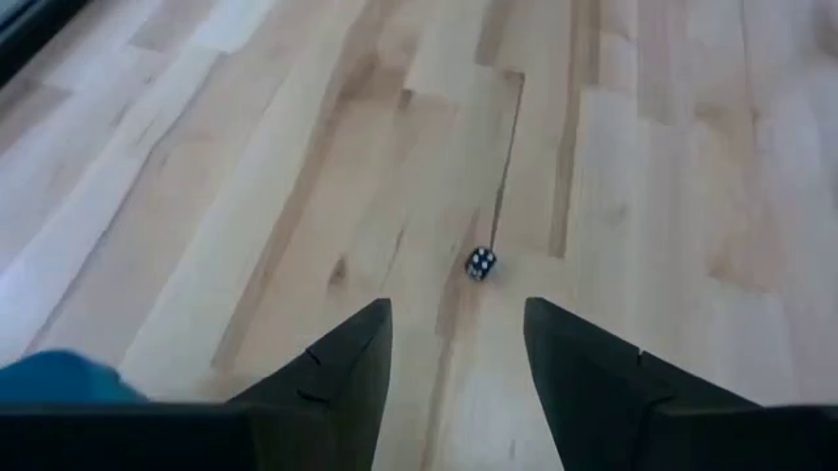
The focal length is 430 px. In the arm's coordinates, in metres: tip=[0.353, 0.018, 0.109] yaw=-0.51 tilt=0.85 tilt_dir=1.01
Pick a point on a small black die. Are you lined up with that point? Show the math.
Small black die: pixel (481, 261)
Going straight down, the gripper lands at: (429, 391)
Gap right in the image ~ 0.031 m
Gap up in the image ~ 0.072 m
Image right, in the arm's axes = (cos(yaw), sin(yaw)) = (cos(-0.51), sin(-0.51)) = (0.873, -0.488)
Image up, in the arm's axes = (-sin(yaw), cos(yaw)) = (0.488, 0.873)
Move = gap right * image right + gap up * image up = 0.031 * (0.873, -0.488) + 0.072 * (0.488, 0.873) = (0.062, 0.048) m
Goal = tip + move = (0.353, 0.018) + (0.062, 0.048) = (0.415, 0.066) m
Length of the move = sqrt(0.062**2 + 0.048**2) = 0.078 m
Lined up (within 0.02 m)? 0.078 >= 0.02, so no
